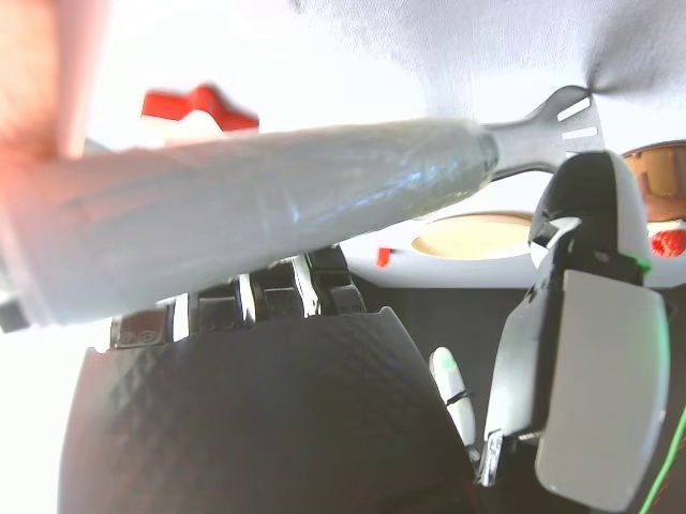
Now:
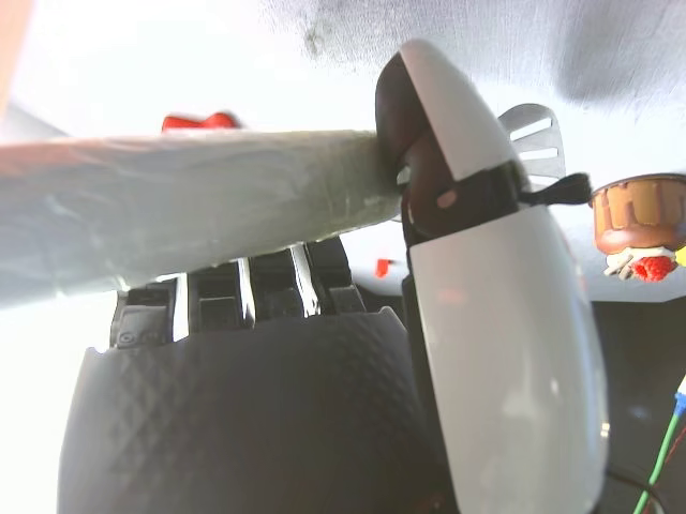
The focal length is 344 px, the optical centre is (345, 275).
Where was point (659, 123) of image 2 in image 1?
[677, 81]
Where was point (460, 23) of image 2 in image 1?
out of view
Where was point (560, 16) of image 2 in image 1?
out of view
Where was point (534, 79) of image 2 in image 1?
[540, 32]
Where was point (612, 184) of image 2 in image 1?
[624, 155]
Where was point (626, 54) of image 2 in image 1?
out of view
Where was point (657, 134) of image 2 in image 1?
[674, 94]
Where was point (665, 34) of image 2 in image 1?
out of view
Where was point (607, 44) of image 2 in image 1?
out of view
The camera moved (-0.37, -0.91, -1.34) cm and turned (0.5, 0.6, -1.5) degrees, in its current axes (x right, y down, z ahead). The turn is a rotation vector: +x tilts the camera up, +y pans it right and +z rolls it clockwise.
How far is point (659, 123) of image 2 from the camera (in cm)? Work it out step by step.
In image 1: (677, 81)
Lens distortion: too large to triangulate
Estimated depth ≈ 17.6 cm
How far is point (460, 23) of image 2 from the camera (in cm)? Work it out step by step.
In image 1: out of view, so can't triangulate
Estimated depth ≈ 13.1 cm
